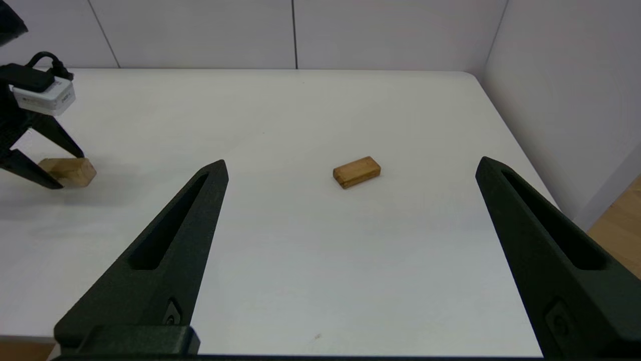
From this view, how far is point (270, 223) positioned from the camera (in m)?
0.39

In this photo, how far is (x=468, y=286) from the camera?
0.33 metres

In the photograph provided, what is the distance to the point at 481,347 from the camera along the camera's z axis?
0.937 feet

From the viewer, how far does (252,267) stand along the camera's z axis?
348 mm

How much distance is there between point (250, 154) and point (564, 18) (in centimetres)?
50.2

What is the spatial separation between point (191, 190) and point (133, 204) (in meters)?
0.38

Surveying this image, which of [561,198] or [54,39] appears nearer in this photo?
[561,198]

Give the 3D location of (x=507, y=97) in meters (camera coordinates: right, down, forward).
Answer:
(0.352, -0.160, 0.607)

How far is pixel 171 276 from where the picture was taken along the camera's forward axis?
0.253 ft

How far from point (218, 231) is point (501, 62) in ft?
2.01

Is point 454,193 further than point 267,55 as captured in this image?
No

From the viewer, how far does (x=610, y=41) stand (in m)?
0.39

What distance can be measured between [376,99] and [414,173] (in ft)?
0.72

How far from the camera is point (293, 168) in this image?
1.544 ft

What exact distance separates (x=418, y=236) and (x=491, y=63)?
1.615 ft

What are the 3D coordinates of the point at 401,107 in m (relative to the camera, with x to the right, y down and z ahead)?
(0.149, -0.138, 0.596)

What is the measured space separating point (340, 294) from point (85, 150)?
0.46 meters

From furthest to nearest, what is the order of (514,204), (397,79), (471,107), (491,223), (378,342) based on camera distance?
(397,79), (471,107), (491,223), (378,342), (514,204)

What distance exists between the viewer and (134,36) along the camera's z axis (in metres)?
0.68

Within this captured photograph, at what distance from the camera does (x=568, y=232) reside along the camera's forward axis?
86 millimetres

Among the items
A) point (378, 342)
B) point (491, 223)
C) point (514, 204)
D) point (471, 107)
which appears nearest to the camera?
point (514, 204)

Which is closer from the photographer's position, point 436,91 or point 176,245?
point 176,245

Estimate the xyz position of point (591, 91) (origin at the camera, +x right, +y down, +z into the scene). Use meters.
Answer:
(0.350, -0.119, 0.416)
